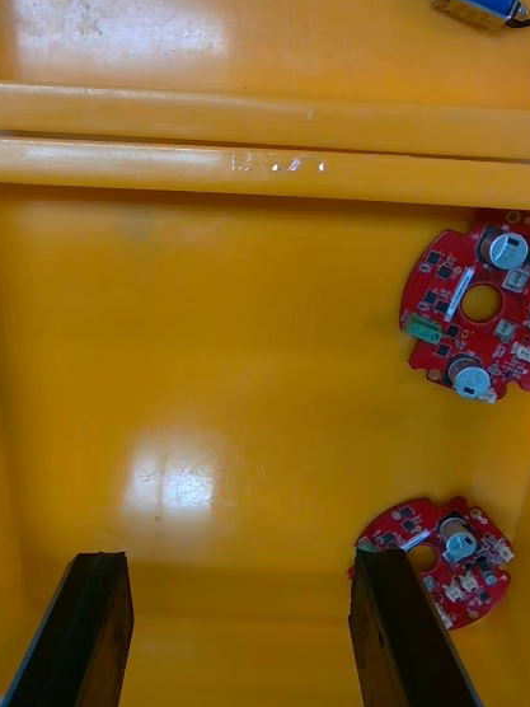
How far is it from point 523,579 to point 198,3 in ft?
1.130

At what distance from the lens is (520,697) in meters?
0.294

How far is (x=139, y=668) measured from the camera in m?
0.301

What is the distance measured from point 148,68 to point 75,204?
0.069 m

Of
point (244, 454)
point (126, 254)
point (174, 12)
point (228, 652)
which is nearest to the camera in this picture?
point (174, 12)

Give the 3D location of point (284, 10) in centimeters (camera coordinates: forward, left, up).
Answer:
(20.2, -0.8, 14.4)

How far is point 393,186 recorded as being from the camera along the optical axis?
17.0 cm

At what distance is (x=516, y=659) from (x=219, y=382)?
0.240 metres

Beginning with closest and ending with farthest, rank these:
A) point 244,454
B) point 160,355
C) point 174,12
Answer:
point 174,12, point 160,355, point 244,454

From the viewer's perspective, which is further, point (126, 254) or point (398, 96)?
point (126, 254)

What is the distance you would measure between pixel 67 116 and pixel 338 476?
0.225m

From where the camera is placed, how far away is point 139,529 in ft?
0.988

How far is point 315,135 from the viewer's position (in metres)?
0.163

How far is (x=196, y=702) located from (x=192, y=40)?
0.343 metres

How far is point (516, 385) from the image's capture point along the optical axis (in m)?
0.270

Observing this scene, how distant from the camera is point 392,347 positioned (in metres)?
0.261

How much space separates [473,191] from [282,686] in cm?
28.8

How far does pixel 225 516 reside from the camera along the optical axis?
0.981 feet

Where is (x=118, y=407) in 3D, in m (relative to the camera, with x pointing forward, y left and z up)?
(0.270, 0.080, -0.029)

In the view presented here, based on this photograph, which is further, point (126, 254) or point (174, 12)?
point (126, 254)

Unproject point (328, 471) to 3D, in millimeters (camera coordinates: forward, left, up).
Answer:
(288, -36, -66)

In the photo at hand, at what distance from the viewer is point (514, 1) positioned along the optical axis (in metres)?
0.191

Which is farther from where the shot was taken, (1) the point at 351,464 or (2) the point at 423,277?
(1) the point at 351,464
